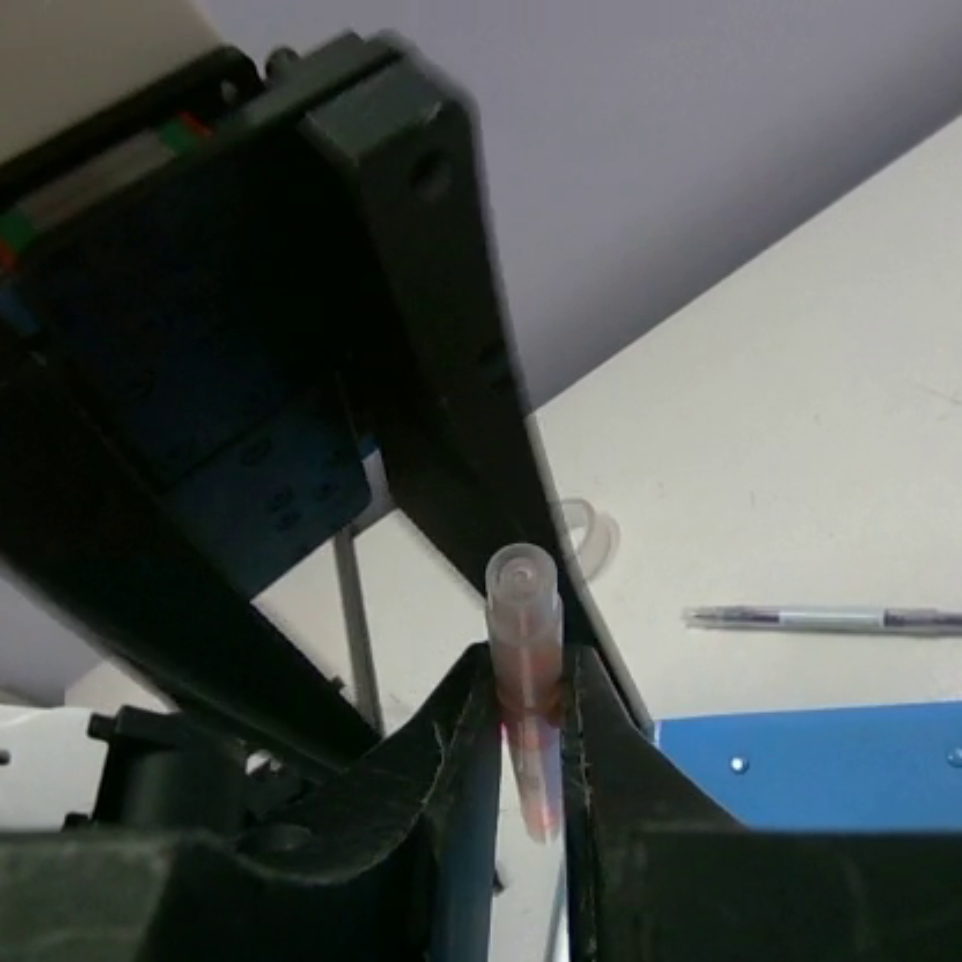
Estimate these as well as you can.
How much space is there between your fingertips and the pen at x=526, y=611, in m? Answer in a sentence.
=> Measured at the fingertips, my distance to the pen at x=526, y=611 is 0.026 m.
